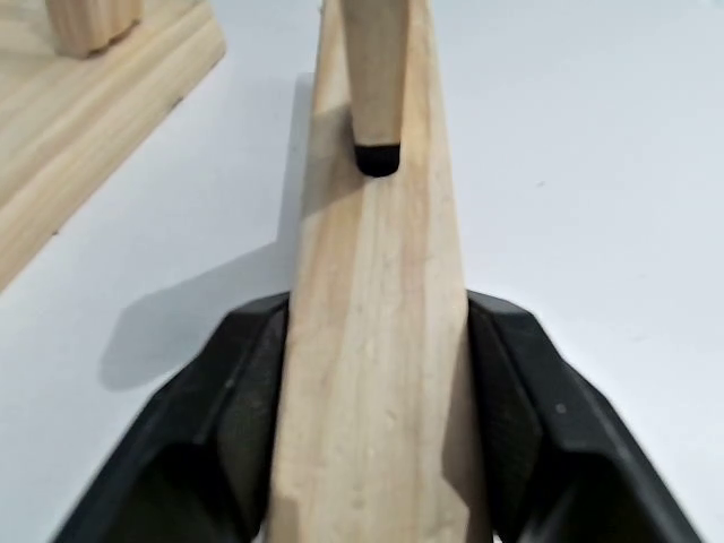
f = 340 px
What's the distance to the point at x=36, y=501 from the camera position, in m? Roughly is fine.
Somewhere near 0.09 meters.
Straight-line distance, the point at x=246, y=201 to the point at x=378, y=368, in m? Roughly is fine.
About 0.10 meters apart.
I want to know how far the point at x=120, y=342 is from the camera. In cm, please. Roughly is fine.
The depth is 11 centimeters.
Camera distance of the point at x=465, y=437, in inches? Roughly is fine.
3 inches from the camera.
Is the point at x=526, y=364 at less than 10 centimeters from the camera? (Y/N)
Y
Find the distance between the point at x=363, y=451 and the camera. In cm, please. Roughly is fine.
That's 7 centimeters.
